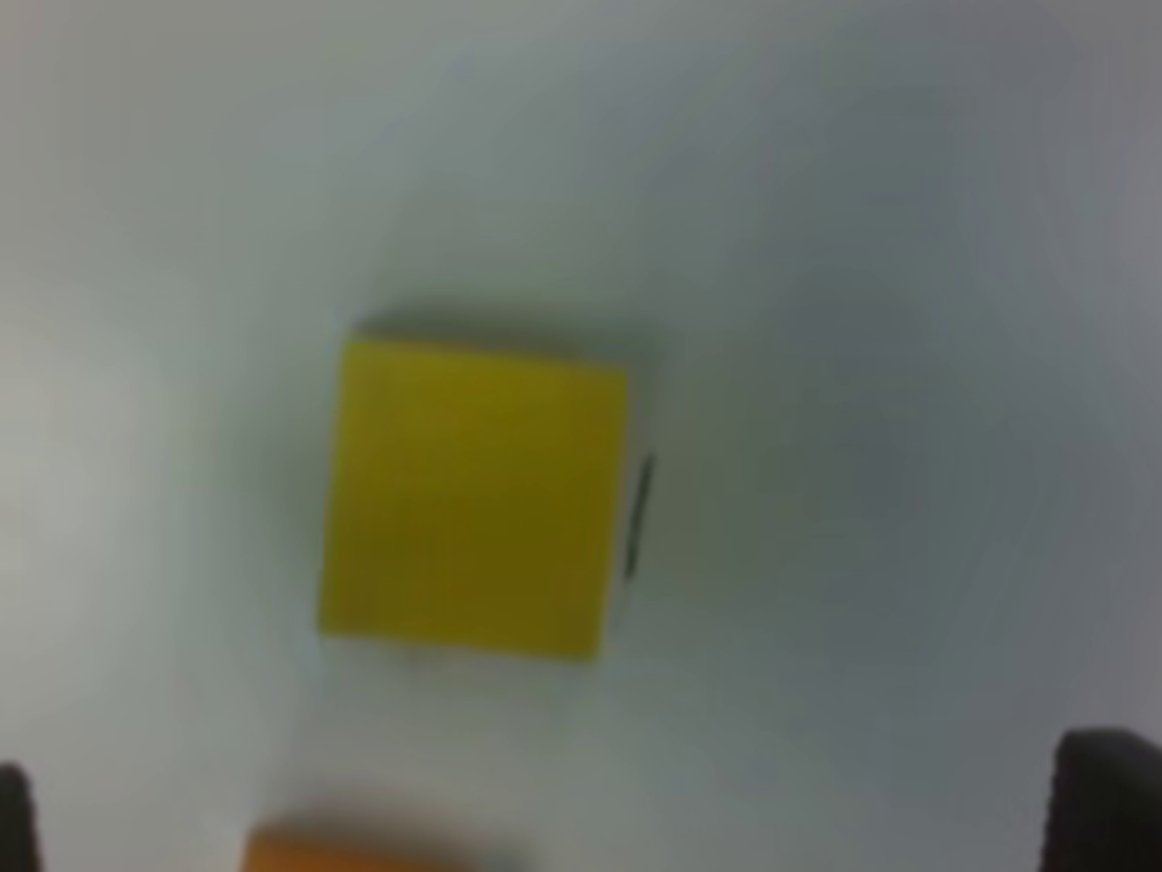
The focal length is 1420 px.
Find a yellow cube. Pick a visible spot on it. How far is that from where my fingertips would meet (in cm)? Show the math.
Where the fingertips would meet: pixel (525, 830), depth ≈ 12.0 cm
Yellow cube: pixel (475, 499), depth ≈ 19.2 cm
Ahead = object depth − fingertip depth = 19.2 − 12.0 = 7.2 cm
Right of the fingertips ≈ -0.4 cm
Down from the fingertips ≈ -2.6 cm
Distance = √(ahead² + right² + down²) = √(7.2² + (-0.4)² + (-2.6)²) = 7.7 cm
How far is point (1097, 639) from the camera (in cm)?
23.7
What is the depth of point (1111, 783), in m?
0.106
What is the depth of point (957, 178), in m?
0.228
